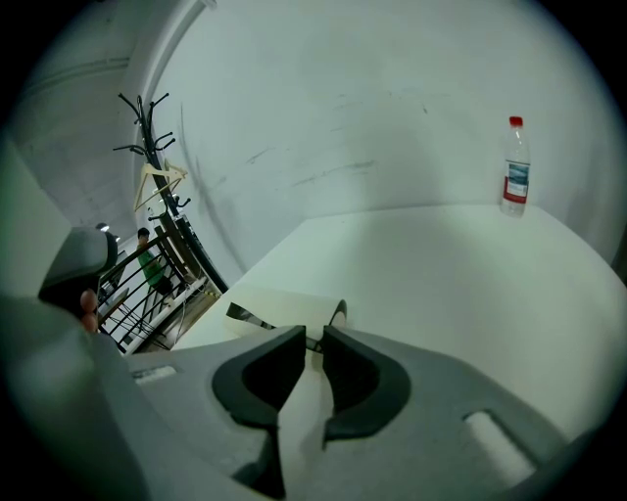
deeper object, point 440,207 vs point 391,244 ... point 440,207
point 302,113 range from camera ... 36.7 cm
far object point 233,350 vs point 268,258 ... point 268,258
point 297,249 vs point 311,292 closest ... point 311,292
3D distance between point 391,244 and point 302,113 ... 46.9 cm
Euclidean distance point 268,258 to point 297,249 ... 8.0 cm
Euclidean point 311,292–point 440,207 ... 41.6 cm
